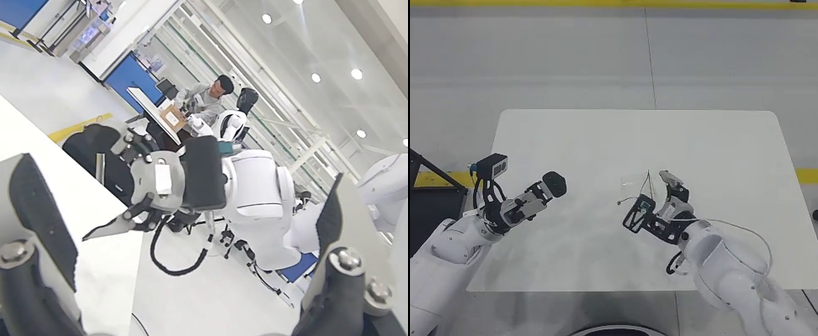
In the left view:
### Which is closer to where the photo was taken from, the spot at (x=274, y=48) or the spot at (x=291, y=7)?
(a) the spot at (x=274, y=48)
(b) the spot at (x=291, y=7)
(b) the spot at (x=291, y=7)

### Work out how far the spot at (x=176, y=295) is from the camera's viewpoint.
(a) 2.44 m
(b) 1.71 m
(a) 2.44 m

### Compute the depth of the spot at (x=196, y=69) in camera coordinates.
(a) 6.20 m
(b) 3.13 m
(a) 6.20 m

### Please give distance of the spot at (x=284, y=313) from the spot at (x=223, y=297).
(a) 2.99 m
(b) 1.39 m
(b) 1.39 m

### Camera distance of the spot at (x=229, y=33)?
(a) 41.44 m
(b) 11.39 m
(c) 21.73 m
(d) 5.97 m
(d) 5.97 m

### From this vantage point, how far off is the spot at (x=223, y=297)?
(a) 3.07 m
(b) 0.93 m
(c) 1.69 m
(a) 3.07 m

### So is the spot at (x=284, y=313) further from the camera than 7 m, would you say?
(a) Yes
(b) No
(b) No

